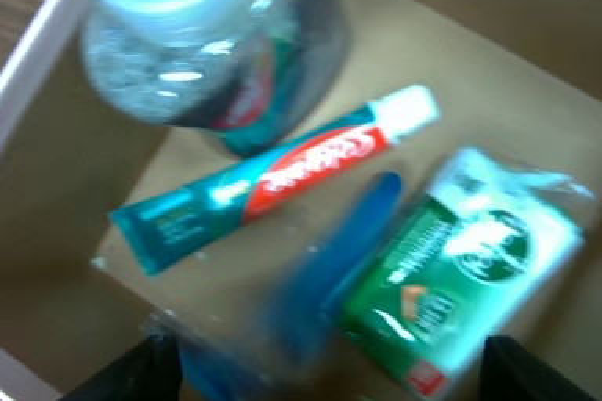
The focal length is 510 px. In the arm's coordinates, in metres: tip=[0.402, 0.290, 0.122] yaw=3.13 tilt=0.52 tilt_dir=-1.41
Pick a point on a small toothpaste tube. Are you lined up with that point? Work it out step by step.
Small toothpaste tube: pixel (177, 221)
Spot straight below the gripper: (348, 295)
Gap right in the picture ≈ -0.073 m
Gap up in the picture ≈ 0.027 m
Picture right, in the arm's axes = (cos(yaw), sin(yaw)) = (cos(3.13), sin(3.13)) = (-1.000, 0.012)
Picture up, in the arm's axes = (-sin(yaw), cos(yaw)) = (-0.012, -1.000)
Move = gap right × picture right + gap up × picture up = -0.073 × (-1.000, 0.012) + 0.027 × (-0.012, -1.000) = (0.073, -0.028) m
Goal = tip + move = (0.402, 0.290) + (0.073, -0.028) = (0.475, 0.262) m
Length of the move = √(0.073² + (-0.028)²) = 0.078 m
Lined up (within 0.02 m)? 0.078 ≥ 0.02, so no
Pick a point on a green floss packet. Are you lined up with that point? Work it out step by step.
Green floss packet: pixel (485, 240)
Spot straight below the gripper: (348, 295)
Gap right in the picture ≈ 0.050 m
Gap up in the picture ≈ 0.022 m
Picture right, in the arm's axes = (cos(yaw), sin(yaw)) = (cos(3.13), sin(3.13)) = (-1.000, 0.012)
Picture up, in the arm's axes = (-sin(yaw), cos(yaw)) = (-0.012, -1.000)
Move = gap right × picture right + gap up × picture up = 0.050 × (-1.000, 0.012) + 0.022 × (-0.012, -1.000) = (-0.050, -0.021) m
Goal = tip + move = (0.402, 0.290) + (-0.050, -0.021) = (0.352, 0.269) m
Length of the move = √((-0.050)² + (-0.021)²) = 0.054 m
Lined up (within 0.02 m)? 0.054 ≥ 0.02, so no
